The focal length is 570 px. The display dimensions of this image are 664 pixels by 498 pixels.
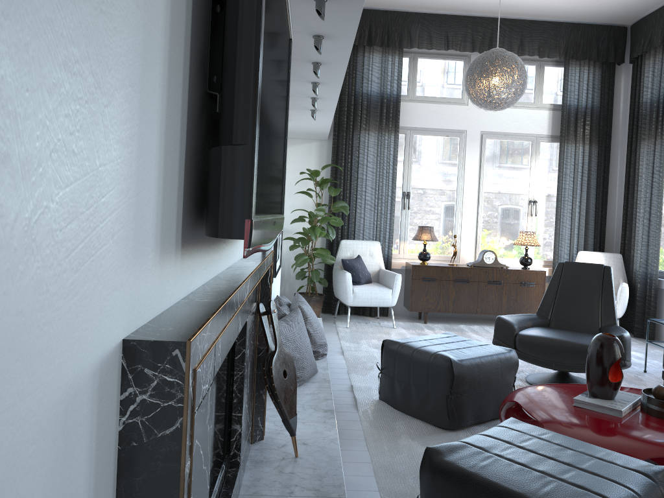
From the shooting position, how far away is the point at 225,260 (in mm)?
1530

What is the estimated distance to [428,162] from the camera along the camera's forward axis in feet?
20.9

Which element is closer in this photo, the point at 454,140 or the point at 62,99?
the point at 62,99

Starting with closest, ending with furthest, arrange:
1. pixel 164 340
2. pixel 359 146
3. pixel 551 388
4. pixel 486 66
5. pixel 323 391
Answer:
pixel 164 340 → pixel 551 388 → pixel 323 391 → pixel 486 66 → pixel 359 146

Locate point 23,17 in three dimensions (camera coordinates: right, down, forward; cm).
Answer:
(-22, -15, 41)

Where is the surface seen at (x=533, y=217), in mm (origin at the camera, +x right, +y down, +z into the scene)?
(2251, -94, 6404)

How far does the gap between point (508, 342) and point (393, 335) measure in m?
1.55

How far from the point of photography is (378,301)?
5.55m

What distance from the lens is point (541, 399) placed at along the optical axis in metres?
2.60

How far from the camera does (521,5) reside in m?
5.86

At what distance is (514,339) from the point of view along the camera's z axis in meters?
3.81

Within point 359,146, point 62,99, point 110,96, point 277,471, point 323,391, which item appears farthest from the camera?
point 359,146

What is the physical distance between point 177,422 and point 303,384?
250 centimetres

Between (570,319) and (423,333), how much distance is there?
158cm

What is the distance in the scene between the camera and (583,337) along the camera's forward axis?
371cm

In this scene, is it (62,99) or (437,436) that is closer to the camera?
(62,99)

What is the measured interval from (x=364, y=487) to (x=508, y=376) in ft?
4.07

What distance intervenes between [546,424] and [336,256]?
3.78 m

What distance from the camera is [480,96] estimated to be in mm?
4721

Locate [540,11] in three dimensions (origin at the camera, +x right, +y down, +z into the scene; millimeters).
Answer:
(2182, -2239, 6013)

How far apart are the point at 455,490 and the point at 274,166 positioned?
1.05 m

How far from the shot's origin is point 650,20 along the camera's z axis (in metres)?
5.83
